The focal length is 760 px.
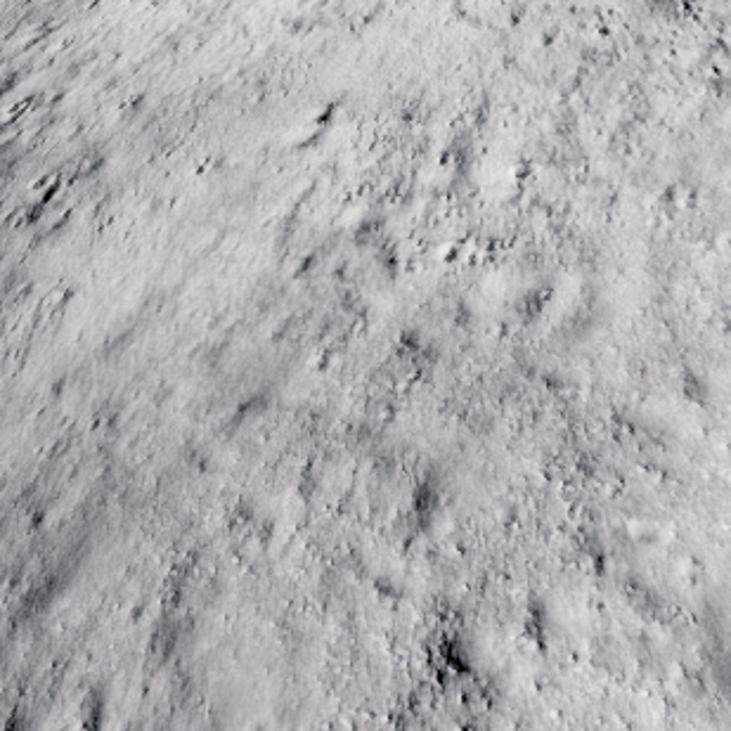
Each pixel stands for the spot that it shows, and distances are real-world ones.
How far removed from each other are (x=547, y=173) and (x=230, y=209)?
7.62 m

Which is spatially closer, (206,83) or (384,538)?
(384,538)

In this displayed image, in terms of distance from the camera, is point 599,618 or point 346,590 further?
point 346,590

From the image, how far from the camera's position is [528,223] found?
14.7 metres

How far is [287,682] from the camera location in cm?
950

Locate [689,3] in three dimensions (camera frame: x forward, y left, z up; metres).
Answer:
(18.40, -7.90, 8.88)

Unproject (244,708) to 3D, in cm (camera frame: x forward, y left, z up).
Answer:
(939, 149, -419)

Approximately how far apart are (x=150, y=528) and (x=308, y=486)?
2.65 m

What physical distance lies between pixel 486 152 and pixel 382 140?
3012 mm

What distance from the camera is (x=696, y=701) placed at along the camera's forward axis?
8.00 m

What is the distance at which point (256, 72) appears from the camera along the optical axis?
23.9 metres

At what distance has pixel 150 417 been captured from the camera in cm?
1394

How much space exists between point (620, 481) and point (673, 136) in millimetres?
8269

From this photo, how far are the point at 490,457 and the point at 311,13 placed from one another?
20896mm

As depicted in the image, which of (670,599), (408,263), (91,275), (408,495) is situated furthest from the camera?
(91,275)

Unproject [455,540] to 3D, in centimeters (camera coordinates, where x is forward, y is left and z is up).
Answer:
(1034, -120, -235)

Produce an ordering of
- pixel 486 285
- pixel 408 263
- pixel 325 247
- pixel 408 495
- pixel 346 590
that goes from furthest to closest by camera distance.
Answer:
1. pixel 325 247
2. pixel 408 263
3. pixel 486 285
4. pixel 408 495
5. pixel 346 590

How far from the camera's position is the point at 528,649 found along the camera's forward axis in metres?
8.97

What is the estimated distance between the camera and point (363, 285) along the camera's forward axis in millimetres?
15047

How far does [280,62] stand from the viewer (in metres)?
24.0

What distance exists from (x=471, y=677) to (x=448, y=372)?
514 centimetres

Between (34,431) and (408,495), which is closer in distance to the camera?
(408,495)

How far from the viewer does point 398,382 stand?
12861mm
